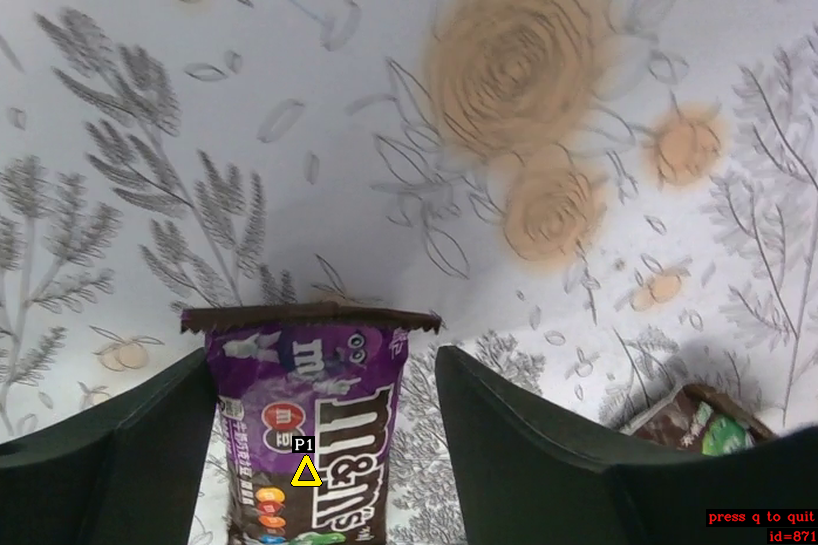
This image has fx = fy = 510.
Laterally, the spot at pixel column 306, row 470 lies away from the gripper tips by 0.7 centimeters left.
